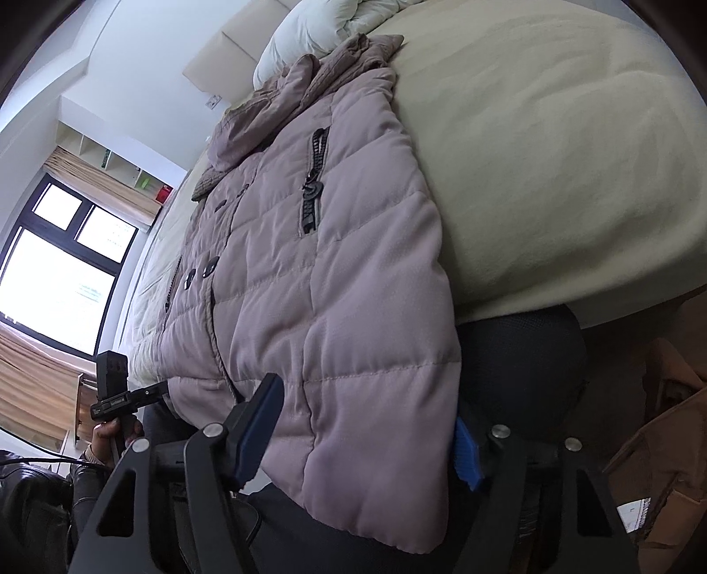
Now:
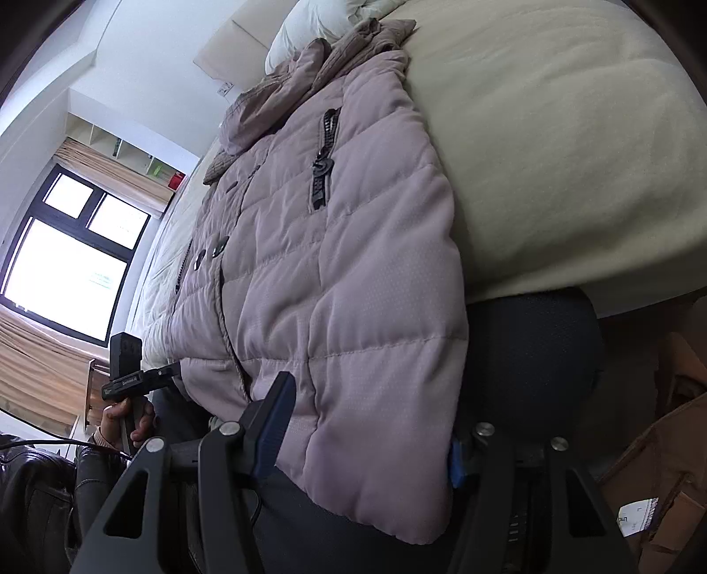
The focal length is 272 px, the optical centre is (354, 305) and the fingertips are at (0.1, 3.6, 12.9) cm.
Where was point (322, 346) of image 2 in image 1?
[317, 370]
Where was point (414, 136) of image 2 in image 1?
[403, 161]
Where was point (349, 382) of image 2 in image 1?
[345, 405]
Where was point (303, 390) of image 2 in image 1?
[299, 412]
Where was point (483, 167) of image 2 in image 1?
[470, 192]
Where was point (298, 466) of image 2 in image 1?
[296, 484]
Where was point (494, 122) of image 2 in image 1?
[481, 145]
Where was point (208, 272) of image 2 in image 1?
[199, 292]
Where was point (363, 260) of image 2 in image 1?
[355, 287]
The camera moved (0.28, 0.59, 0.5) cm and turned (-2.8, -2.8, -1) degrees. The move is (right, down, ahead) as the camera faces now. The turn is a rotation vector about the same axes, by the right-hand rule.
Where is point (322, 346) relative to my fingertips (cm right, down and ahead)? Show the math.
Match in image 1: (317, 370)
Lens distortion: small
Corrected for the turn = (317, 370) rotated by (2.8, 2.8, 1) degrees = (330, 355)
Shift in y = 355 − 346 = 9 px, too small to triangulate
Depth ≈ 13.0 cm
Right of the camera = (x − centre x) × depth / focal length = (322 − 354) × 13.0 / 272 = -1.5 cm
Down from the camera = (y − centre y) × depth / focal length = (346 − 305) × 13.0 / 272 = 2.0 cm
From the fingertips = (right, down, depth) − fingertips = (-1.5, 2.0, 13.0) − (0.1, 3.6, 12.9) = (-1.6, -1.6, 0.1) cm
Between the fingers? maybe
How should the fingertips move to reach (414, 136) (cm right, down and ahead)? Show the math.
Match in image 1: (403, 161)
Lens distortion: too large to triangulate
Depth ≈ 12.7 cm
Right of the camera ≈ 3.3 cm
Down from the camera ≈ -9.4 cm
From the fingertips = (right, down, depth) − fingertips = (3.3, -9.4, 12.7) − (0.1, 3.6, 12.9) = (3.2, -13.0, -0.2) cm
Between the fingers? no
